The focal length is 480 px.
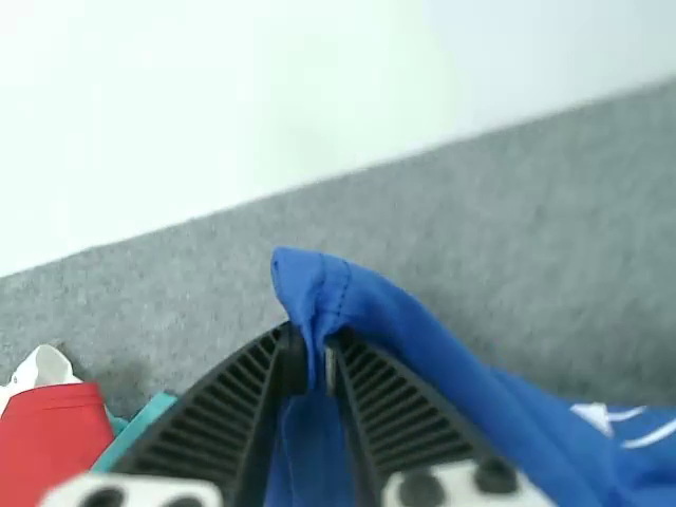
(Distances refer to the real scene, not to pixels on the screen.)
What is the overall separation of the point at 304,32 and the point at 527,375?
13.68 inches

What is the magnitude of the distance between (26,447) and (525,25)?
559 millimetres

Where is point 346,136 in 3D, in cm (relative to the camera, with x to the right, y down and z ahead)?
(1.1, -12.7, 51.4)

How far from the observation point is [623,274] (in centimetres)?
44.5

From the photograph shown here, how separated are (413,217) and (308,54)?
190 mm

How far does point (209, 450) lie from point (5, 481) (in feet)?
0.99

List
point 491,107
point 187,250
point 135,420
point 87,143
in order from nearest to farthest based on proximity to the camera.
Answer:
point 135,420, point 87,143, point 187,250, point 491,107

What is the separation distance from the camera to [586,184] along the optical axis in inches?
20.25

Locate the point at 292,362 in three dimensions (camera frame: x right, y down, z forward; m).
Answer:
(-0.011, 0.027, 0.121)

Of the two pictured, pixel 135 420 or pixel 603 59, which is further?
pixel 603 59

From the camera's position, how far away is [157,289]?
0.46m

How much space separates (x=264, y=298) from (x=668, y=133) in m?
0.50

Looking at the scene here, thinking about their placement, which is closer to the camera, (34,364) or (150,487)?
(150,487)

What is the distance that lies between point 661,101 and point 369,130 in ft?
1.23

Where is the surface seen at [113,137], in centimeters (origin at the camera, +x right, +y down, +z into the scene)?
(-19.7, -10.3, 42.2)

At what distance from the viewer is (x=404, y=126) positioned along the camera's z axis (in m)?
0.53

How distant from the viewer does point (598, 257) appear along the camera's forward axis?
1.502ft

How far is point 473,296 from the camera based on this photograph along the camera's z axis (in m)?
0.44

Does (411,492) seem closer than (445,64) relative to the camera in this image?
Yes

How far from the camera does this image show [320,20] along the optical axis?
1.361 feet

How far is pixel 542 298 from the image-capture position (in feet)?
1.42

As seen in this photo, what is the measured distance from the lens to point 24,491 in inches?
11.73

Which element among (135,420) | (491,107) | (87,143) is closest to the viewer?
(135,420)
